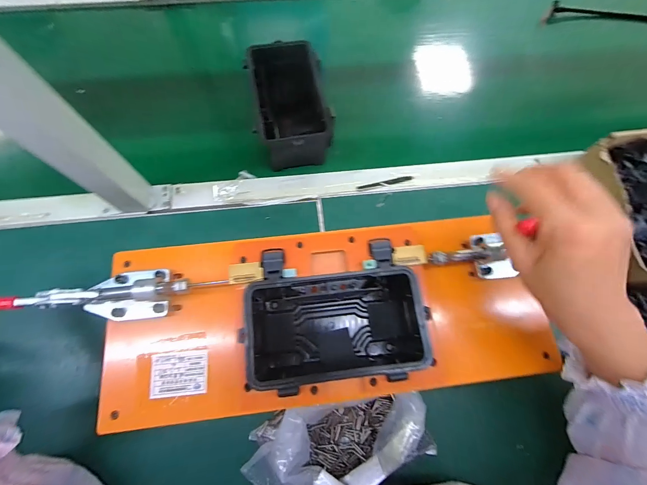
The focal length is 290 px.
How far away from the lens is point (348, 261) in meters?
0.305

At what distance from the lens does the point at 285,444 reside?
301mm

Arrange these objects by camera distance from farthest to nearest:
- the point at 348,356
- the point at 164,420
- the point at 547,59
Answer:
1. the point at 547,59
2. the point at 348,356
3. the point at 164,420

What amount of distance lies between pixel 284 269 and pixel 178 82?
0.592 meters

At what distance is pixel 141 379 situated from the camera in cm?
28.9

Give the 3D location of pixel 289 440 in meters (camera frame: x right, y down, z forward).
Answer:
(-0.036, 0.207, 0.304)

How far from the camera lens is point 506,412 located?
360 mm

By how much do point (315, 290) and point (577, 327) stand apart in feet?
0.729

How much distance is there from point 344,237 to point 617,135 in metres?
0.415

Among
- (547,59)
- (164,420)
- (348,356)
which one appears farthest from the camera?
(547,59)

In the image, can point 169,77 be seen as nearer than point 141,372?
No

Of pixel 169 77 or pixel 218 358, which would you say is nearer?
pixel 218 358

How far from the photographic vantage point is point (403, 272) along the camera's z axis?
0.300 metres

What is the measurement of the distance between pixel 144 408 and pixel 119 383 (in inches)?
1.42

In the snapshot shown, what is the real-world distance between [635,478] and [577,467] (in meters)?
0.051

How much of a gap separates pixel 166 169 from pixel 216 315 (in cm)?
51.1

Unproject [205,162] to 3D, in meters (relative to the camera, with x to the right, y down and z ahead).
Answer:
(-0.298, -0.201, 0.735)

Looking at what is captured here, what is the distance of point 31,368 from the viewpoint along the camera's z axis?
36.3 centimetres

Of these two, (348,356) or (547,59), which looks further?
(547,59)

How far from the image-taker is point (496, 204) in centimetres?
25.7

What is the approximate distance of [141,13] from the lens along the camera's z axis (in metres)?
0.555

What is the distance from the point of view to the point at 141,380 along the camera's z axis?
289mm

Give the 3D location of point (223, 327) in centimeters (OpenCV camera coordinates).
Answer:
(-10.5, 9.0, 30.6)
